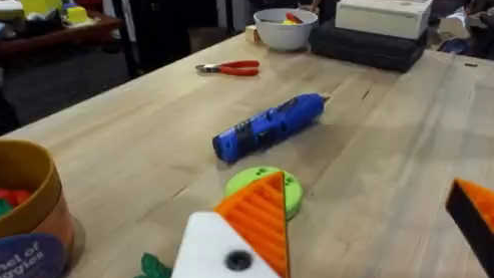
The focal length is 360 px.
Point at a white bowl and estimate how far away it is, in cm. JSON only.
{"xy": [284, 37], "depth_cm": 83.1}
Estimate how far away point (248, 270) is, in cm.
12.8
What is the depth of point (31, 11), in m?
1.366
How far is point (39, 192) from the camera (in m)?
0.291
